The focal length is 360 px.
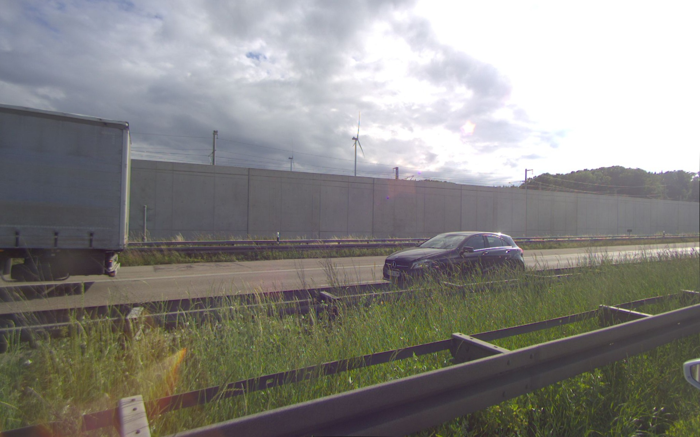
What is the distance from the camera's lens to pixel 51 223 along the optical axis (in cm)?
790

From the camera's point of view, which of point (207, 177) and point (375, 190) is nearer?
point (207, 177)

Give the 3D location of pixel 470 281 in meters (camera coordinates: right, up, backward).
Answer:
(1.75, -0.87, -5.36)

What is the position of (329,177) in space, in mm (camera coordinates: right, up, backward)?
(-1726, 3202, -27162)

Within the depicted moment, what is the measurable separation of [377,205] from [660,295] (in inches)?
996

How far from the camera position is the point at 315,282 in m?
9.53

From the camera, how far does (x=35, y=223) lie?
25.5 ft

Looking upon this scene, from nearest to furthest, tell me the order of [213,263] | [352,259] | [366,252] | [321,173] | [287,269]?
[287,269], [213,263], [352,259], [366,252], [321,173]

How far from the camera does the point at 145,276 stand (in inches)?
412

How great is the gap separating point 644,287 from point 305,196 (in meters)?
22.5

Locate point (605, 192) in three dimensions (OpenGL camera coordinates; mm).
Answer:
(33955, 3676, -48181)

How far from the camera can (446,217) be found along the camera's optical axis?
33.3m

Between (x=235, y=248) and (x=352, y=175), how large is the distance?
12725 millimetres

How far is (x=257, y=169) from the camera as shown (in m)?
24.4

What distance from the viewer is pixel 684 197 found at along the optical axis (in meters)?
61.9

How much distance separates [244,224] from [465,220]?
21.0 meters

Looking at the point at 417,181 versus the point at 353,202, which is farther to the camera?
the point at 417,181

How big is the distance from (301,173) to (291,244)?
811 cm

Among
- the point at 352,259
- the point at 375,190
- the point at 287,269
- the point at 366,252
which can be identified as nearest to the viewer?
the point at 287,269

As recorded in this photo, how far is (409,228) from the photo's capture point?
31.1 m

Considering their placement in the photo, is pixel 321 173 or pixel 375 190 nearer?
pixel 321 173

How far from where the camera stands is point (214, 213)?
2299 cm

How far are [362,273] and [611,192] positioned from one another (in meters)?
51.5
